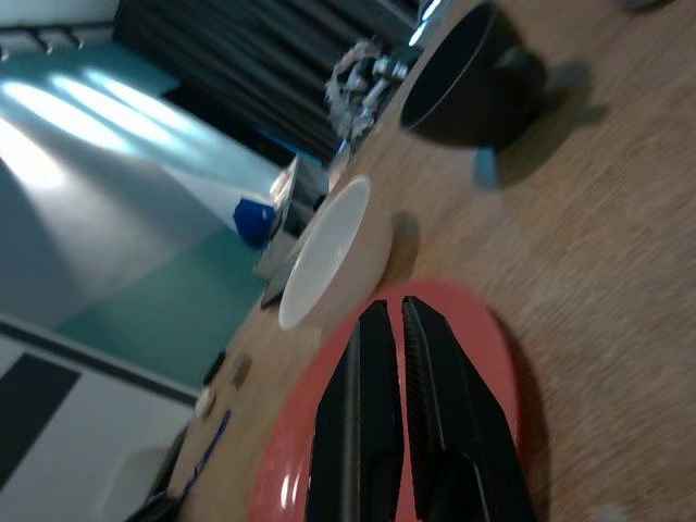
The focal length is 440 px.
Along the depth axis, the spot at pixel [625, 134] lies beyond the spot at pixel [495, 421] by 14.7 cm.
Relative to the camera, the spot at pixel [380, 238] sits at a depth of 36.5 cm.
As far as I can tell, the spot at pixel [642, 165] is 20.0 cm from the camera.
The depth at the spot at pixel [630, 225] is 18.9 cm.
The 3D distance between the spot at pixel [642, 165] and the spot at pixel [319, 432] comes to 20.0 cm.
